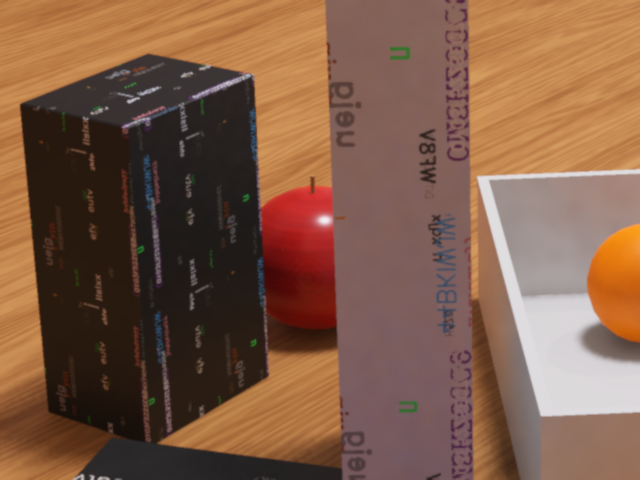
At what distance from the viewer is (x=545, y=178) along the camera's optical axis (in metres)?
1.204

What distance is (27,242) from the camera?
1343mm

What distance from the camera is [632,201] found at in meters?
1.211

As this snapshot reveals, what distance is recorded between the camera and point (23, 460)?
1072 millimetres

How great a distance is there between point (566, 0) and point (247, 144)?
2.529ft

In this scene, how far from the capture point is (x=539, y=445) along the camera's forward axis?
942mm

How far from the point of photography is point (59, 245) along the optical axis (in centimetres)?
107.2

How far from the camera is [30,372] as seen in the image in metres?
1.167

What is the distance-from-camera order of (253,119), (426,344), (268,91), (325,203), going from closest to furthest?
(426,344), (253,119), (325,203), (268,91)

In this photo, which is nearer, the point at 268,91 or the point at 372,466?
the point at 372,466

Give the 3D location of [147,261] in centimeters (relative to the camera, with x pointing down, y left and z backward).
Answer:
(1.0, 8.4, -104.7)

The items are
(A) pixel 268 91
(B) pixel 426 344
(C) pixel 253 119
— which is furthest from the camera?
(A) pixel 268 91

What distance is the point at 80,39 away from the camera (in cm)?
175.3

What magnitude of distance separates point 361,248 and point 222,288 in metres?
0.279

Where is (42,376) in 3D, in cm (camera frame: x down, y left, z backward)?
(7.4, 15.0, -116.1)

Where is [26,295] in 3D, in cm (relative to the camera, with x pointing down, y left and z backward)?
(3.3, 17.3, -126.5)

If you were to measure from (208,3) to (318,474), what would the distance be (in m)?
0.898

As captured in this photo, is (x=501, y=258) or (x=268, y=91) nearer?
(x=501, y=258)

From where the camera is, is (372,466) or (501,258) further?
(501,258)

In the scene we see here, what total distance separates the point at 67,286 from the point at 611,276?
0.944ft

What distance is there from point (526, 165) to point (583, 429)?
0.523 metres

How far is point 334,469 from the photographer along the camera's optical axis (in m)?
1.007

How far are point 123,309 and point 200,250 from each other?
0.051 metres
